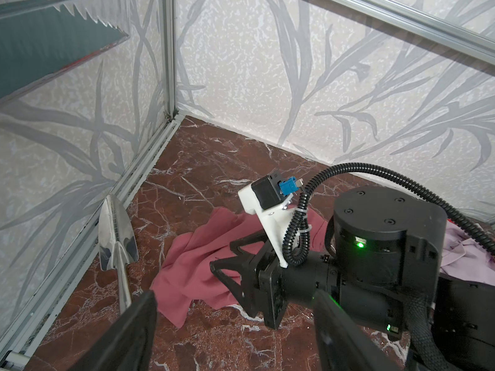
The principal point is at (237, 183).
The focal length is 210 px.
### With the camera at the origin and axes x right, y down, z forward, what are the coordinates of the shiny steel garden trowel in metres?
-0.237, 0.110, 0.413

